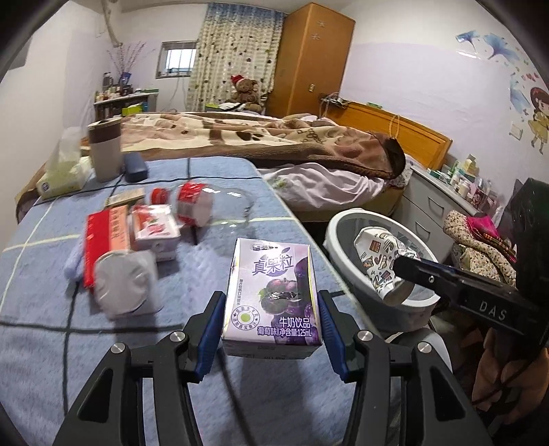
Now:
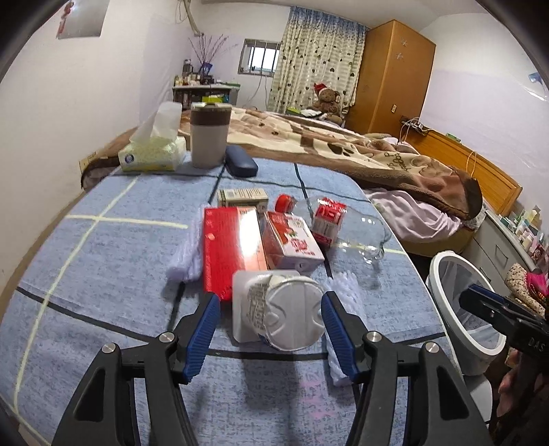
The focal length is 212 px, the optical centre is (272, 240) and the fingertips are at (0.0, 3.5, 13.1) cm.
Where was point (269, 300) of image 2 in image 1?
[95, 272]
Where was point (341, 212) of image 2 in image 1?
[202, 191]
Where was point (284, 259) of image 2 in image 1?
[138, 242]
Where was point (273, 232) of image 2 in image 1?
[133, 222]
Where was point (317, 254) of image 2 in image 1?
[172, 233]
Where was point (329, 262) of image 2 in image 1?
[198, 240]
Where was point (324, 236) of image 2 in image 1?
[188, 217]
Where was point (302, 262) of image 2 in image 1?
[158, 243]
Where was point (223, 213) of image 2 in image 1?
[102, 216]
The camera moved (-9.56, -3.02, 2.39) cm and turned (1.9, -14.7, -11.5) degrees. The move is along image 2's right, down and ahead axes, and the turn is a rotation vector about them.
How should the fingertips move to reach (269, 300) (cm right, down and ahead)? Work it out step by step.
Match in image 1: (95, 272)
Lens distortion: too large to triangulate
Estimated depth ~ 11.8 cm
Right of the camera = (x - centre x) * depth / focal length = (269 - 272) * 11.8 / 212 = -0.2 cm
Down from the camera = (y - centre y) * depth / focal length = (300 - 240) * 11.8 / 212 = 3.3 cm
Offset = (right, down, depth) - fingertips = (-0.2, 3.3, 11.8) - (0.0, 3.5, 13.1) = (-0.2, -0.2, -1.3) cm
Between the fingers? yes
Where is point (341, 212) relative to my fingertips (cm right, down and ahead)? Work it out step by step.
Match in image 1: (202, 191)
Lens distortion: too large to triangulate
Estimated depth ~ 24.3 cm
Right of the camera ~ 8.3 cm
Down from the camera ~ -3.4 cm
Offset = (right, down, depth) - fingertips = (8.3, -3.4, 24.3) - (0.0, 3.5, 13.1) = (8.3, -6.9, 11.2) cm
Between the fingers? no
